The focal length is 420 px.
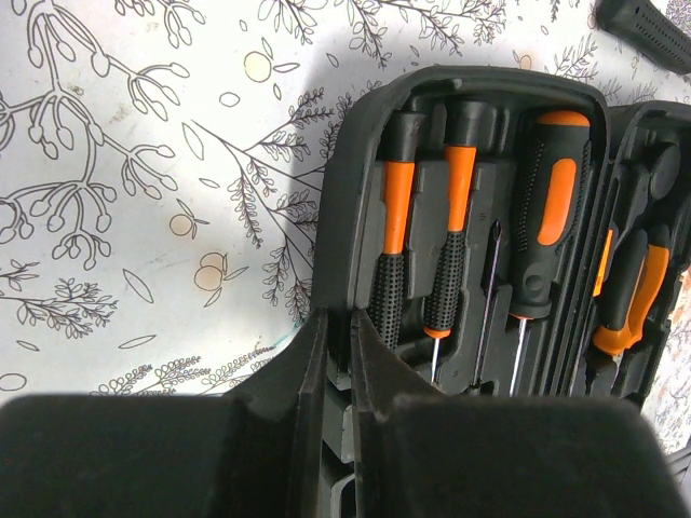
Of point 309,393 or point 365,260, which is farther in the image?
point 365,260

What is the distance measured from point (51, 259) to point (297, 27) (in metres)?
0.10

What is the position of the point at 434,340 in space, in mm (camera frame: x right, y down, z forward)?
(37, 33, 179)

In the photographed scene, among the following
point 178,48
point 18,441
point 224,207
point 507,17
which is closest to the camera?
point 18,441

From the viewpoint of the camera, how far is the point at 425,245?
0.15 m

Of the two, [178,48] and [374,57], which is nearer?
[178,48]

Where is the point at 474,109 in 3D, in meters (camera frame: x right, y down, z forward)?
(0.045, -0.055, 0.148)

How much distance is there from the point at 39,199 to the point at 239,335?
0.242ft

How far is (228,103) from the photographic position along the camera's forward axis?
5.04 inches

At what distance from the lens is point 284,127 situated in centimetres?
14.0

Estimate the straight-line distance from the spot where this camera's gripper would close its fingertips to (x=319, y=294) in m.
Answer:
0.01

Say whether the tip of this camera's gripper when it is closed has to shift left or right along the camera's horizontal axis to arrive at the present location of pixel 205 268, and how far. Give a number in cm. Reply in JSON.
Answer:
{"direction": "left", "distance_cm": 4.4}

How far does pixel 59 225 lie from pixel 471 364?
0.17m

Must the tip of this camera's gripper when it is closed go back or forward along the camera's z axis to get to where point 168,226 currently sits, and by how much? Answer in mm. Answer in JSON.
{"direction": "back", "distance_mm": 21}

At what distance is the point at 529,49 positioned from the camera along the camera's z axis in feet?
0.64

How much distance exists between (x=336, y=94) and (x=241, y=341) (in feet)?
0.31

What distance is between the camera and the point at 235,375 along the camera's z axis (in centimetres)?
15.6

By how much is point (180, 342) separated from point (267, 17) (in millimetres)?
107

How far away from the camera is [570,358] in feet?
0.77

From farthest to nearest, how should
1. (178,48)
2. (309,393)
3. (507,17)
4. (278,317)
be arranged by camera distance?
(507,17)
(278,317)
(178,48)
(309,393)

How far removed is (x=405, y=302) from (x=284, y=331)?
4.9cm

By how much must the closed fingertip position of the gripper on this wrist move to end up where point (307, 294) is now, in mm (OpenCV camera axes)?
(-12, -7, 15)

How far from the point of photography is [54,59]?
0.10m

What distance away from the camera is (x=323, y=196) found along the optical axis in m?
0.15

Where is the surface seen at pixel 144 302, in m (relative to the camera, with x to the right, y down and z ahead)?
(-0.064, 0.012, 0.131)

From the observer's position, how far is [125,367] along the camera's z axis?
0.13 meters

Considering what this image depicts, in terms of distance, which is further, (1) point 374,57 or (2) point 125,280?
(1) point 374,57
